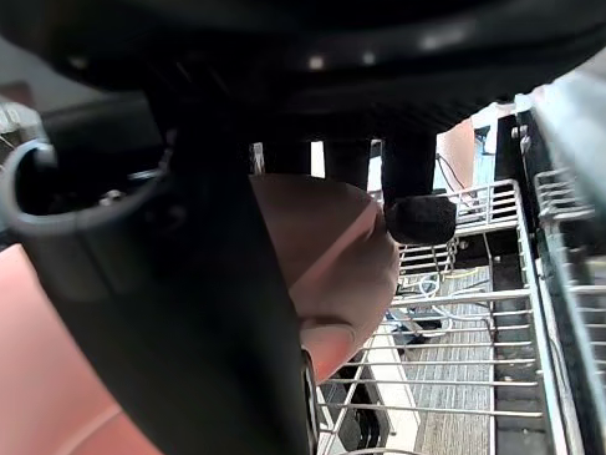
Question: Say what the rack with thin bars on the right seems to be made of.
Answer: It seems to be made of metal wire.

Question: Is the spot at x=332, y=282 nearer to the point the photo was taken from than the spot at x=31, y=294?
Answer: Nope

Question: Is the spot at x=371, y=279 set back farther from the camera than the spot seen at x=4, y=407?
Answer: Yep

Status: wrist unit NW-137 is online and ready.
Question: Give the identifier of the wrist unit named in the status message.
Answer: NW-137

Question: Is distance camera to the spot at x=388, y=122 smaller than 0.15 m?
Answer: Yep

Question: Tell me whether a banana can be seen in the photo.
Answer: No, there is no banana in view.

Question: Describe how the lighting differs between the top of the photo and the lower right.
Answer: The top is very dark, while the lower right is brightly lit.

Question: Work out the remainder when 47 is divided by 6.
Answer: 5

